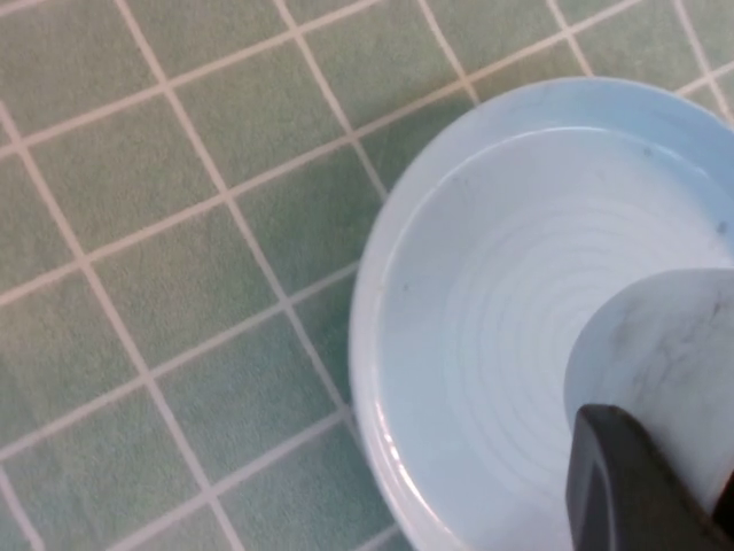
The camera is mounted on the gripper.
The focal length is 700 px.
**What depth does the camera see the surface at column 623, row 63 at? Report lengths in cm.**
29.2 centimetres

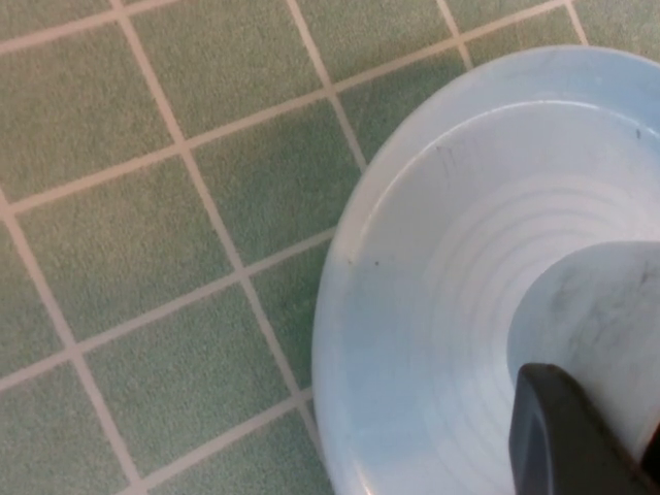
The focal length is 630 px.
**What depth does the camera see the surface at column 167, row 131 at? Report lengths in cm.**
19.9 centimetres

